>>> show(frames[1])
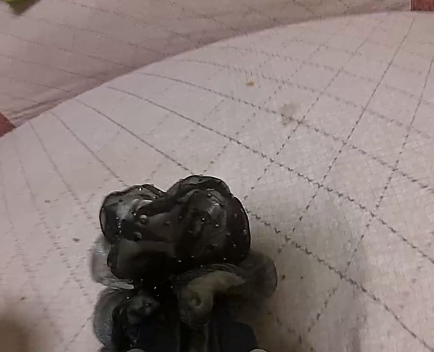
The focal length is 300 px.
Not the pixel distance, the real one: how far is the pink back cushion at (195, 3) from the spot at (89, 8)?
Around 12.9 centimeters.

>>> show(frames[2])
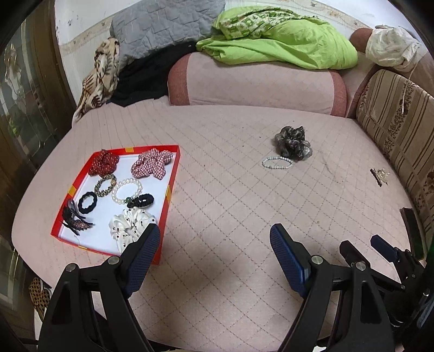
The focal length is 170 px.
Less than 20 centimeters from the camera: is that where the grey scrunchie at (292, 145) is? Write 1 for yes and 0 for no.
0

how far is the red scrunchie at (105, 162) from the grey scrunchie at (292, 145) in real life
Around 44.9 centimeters.

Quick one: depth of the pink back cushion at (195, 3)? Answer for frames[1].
Around 29.9 centimeters.

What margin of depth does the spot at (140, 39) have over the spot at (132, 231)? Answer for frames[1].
Around 23.1 centimeters.

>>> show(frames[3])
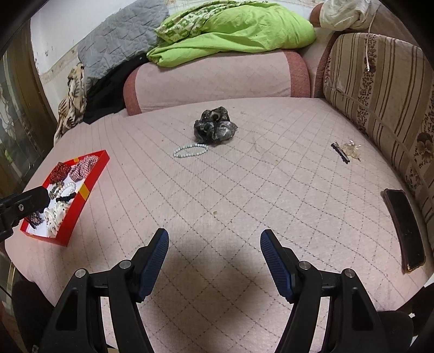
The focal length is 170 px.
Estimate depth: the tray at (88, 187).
Around 29.3 centimeters.

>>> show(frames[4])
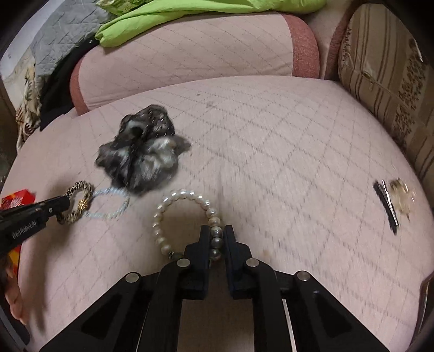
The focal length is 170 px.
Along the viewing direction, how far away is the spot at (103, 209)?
Around 15.6 centimeters.

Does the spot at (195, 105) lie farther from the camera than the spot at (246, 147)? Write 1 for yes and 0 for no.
1

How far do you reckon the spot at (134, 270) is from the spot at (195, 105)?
Around 24.4 centimeters.

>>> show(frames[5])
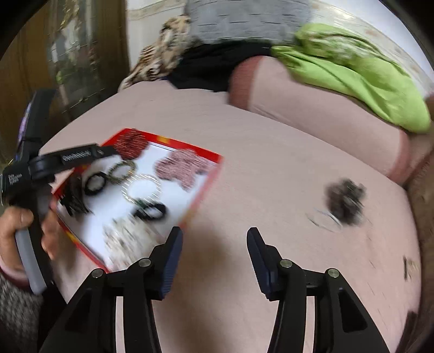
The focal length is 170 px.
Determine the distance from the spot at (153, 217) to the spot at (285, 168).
Around 28.0 centimeters.

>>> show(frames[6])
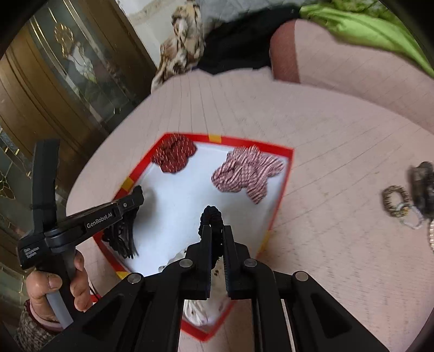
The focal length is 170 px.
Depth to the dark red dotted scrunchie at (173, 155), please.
Around 28.0 centimeters.

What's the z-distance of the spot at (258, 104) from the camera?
Around 34.6 centimeters.

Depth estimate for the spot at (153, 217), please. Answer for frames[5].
Around 22.4 centimeters.

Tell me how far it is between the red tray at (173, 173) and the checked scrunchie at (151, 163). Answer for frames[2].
Around 5.3 centimeters.

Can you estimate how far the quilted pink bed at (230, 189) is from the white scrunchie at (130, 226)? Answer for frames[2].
Around 19.6 centimeters.

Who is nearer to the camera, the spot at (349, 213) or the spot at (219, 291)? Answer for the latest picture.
The spot at (219, 291).

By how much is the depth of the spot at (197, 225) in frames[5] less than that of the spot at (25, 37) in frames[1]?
7.2 centimeters.

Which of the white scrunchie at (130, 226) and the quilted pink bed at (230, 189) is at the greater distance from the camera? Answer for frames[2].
The quilted pink bed.

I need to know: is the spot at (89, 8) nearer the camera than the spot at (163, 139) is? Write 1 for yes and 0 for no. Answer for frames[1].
0

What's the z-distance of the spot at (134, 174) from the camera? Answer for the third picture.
Around 31.7 centimeters.

